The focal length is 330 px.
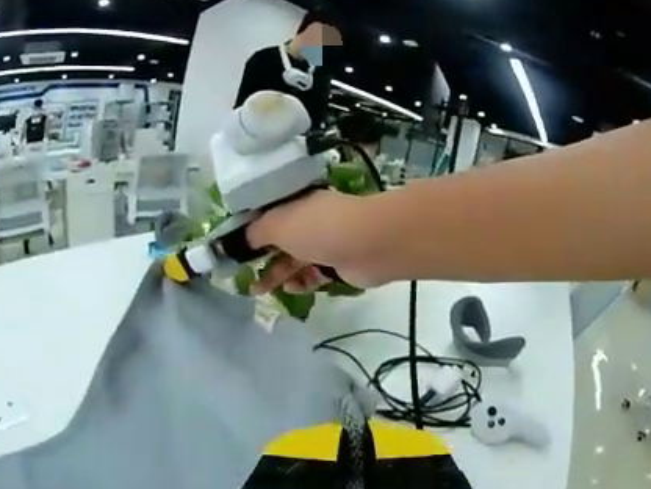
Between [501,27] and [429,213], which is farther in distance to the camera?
[501,27]

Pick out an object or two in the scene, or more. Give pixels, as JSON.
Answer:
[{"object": "table", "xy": [7, 315]}, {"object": "grey towel", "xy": [116, 425]}]

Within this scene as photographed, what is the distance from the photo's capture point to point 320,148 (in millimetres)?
228

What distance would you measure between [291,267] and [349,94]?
5511 mm

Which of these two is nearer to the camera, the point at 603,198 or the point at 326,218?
the point at 603,198

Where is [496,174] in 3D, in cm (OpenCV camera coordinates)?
(7.8, -3.4, 13.7)

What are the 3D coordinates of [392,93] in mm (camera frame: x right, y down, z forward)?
(1054, -2595, 5172)

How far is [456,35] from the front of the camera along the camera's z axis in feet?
10.590

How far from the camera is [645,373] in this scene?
5.583 ft

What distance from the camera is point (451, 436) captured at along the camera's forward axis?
37.7 cm

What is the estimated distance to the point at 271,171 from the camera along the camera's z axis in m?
0.220

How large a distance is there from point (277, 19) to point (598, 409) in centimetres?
434.9

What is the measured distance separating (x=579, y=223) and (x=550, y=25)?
3972 mm

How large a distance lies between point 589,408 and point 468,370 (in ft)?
6.086

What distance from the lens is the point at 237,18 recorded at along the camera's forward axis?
277.9cm

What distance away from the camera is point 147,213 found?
2330mm

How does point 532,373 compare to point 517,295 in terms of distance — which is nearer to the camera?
point 532,373

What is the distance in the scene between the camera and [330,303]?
72.3 centimetres
